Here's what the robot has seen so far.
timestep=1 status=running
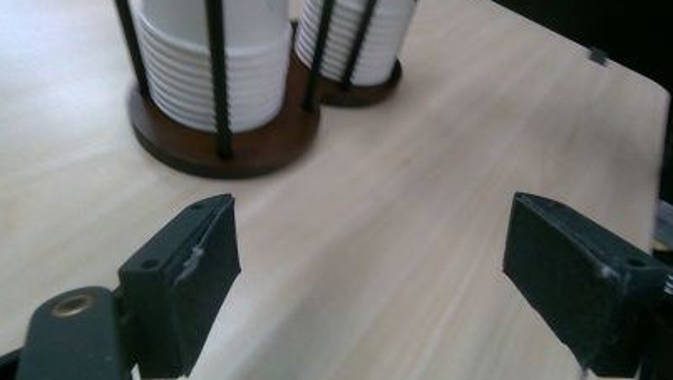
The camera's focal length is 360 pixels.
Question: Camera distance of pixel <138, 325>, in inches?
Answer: 2.5 in

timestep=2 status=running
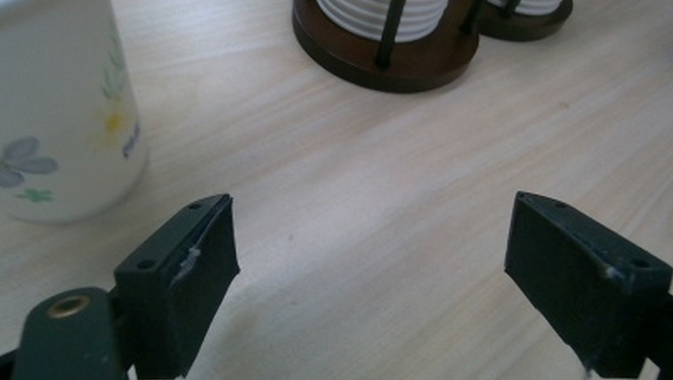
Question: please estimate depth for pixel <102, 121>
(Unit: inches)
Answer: 4.1 in

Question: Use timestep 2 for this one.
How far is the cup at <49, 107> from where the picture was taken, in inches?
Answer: 3.4 in

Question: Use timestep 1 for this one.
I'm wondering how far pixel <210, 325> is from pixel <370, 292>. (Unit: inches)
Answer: 3.8 in

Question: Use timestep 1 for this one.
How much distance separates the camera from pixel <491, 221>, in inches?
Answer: 8.3 in

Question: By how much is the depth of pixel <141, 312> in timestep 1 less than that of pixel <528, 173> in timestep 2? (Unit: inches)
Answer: 4.3 in

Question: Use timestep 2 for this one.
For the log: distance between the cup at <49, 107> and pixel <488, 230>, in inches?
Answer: 6.0 in

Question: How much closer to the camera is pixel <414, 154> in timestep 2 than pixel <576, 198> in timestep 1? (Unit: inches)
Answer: 3.2 in

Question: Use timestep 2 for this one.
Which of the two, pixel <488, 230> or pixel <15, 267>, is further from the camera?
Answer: pixel <488, 230>

